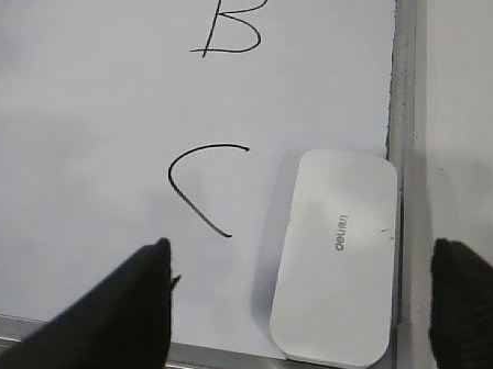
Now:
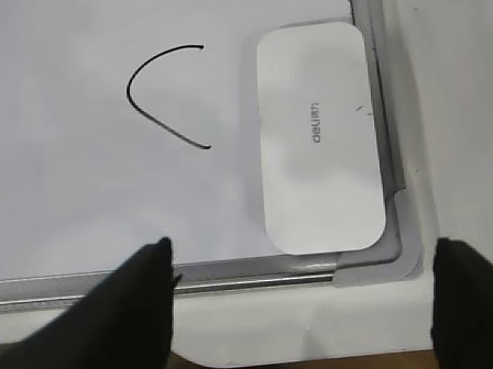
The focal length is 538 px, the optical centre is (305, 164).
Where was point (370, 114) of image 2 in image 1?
[392, 239]
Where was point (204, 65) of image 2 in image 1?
[244, 165]
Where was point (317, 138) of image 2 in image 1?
[340, 247]
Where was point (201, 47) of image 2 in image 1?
[247, 149]
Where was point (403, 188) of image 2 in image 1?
[407, 321]
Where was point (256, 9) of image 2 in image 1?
[304, 132]
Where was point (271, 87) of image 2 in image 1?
[306, 193]
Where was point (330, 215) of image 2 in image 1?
[335, 324]
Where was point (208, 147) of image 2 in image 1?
[229, 236]
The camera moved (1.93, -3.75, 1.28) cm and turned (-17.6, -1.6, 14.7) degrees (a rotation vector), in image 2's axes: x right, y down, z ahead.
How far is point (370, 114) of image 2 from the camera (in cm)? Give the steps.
Match in image 1: (392, 239)
Lens distortion: small
With the camera's turn undone = (392, 239) rotated by (17.6, 1.6, -14.7) degrees = (404, 47)
Disparity in y = 47 - 114 = -67 px
Pixels from centre = 47 - 164 = -117 px
Depth = (focal length * move down - pixels from centre * move ahead) / disparity = (538 * (-3.75) - (-117) * 1.28) / (-67) = (-2017.5 - (-149.76)) / (-67) = -1867.74 / (-67) = 27.9 cm
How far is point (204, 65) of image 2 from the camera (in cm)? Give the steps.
Match in image 1: (244, 165)
Lens distortion: small
With the camera's turn undone = (244, 165) rotated by (17.6, 1.6, -14.7) degrees = (237, 11)
Disparity in y = 11 - 65 = -54 px
Pixels from centre = 11 - 164 = -153 px
Depth = (focal length * move down - pixels from centre * move ahead) / disparity = (538 * (-3.75) - (-153) * 1.28) / (-54) = (-2017.5 - (-195.84)) / (-54) = -1821.66 / (-54) = 33.7 cm
